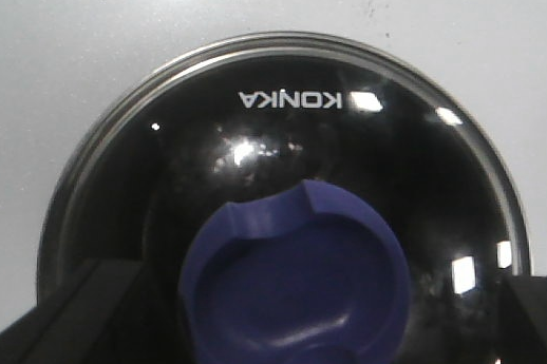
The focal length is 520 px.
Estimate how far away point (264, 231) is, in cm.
13.9
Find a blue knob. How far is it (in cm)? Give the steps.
Pixel: (295, 286)
Edges: (189, 328), (407, 265)
Size in pixels = sqrt((407 - 189)^2 + (328 - 265)^2) = 227 px
Actual size ≈ 5.9 cm
Distance = focal length * actual size / size in pixels = 520 * 5.9 / 227 = 13.5 cm
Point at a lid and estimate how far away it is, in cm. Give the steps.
Pixel: (252, 116)
Edges: (41, 246), (527, 246)
Size in pixels = 527 - 41 = 486 px
Actual size ≈ 17.1 cm
Distance = focal length * actual size / size in pixels = 520 * 17.1 / 486 = 18.3 cm
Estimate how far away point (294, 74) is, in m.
0.182
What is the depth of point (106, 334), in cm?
8.5
